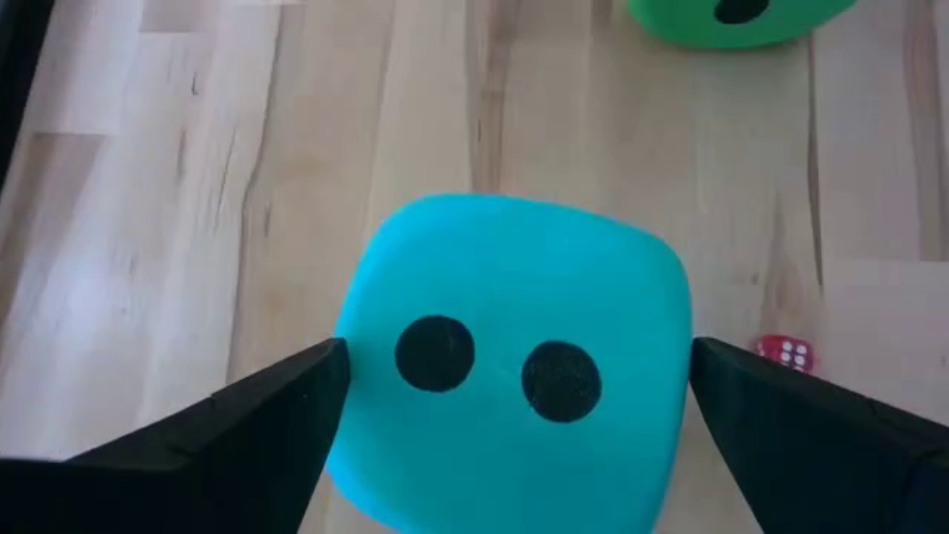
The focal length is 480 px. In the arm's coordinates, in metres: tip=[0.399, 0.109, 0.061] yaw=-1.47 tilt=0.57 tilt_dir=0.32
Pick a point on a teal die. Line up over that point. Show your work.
Teal die: at (515, 325)
Spot straight below the gripper: (523, 355)
Error right in the image ~ -0.001 m
Error up in the image ~ 0.006 m
Image right, in the arm's axes = (cos(yaw), sin(yaw)) = (cos(-1.47), sin(-1.47)) = (0.101, -0.995)
Image up, in the arm's axes = (-sin(yaw), cos(yaw)) = (0.995, 0.101)
Move = error right * image right + error up * image up = -0.001 * (0.101, -0.995) + 0.006 * (0.995, 0.101) = (0.006, 0.002) m
Goal = tip + move = (0.399, 0.109) + (0.006, 0.002) = (0.405, 0.111) m
Distance to move = sqrt(0.006**2 + 0.002**2) = 0.006 m
Lined up before moving (within 0.02 m)? 0.006 < 0.02, so yes
